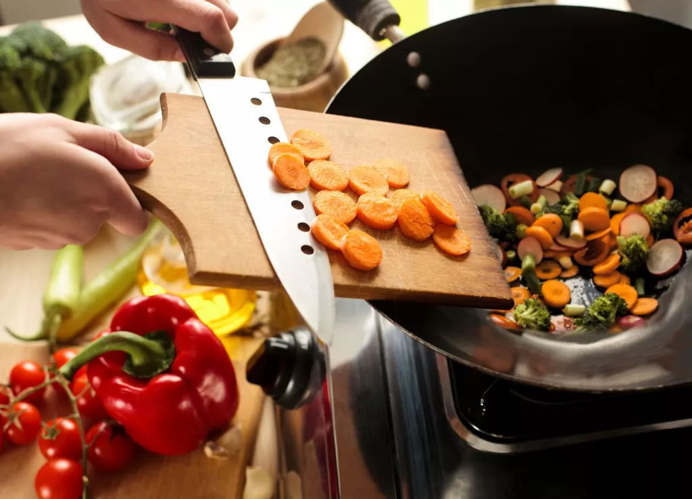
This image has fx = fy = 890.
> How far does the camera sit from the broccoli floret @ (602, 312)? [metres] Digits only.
0.651
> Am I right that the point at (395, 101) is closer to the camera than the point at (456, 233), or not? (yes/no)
no
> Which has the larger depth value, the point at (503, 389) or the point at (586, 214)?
point at (586, 214)
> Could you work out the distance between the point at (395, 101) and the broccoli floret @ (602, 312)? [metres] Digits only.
0.227
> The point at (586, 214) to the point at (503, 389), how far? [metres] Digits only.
0.193
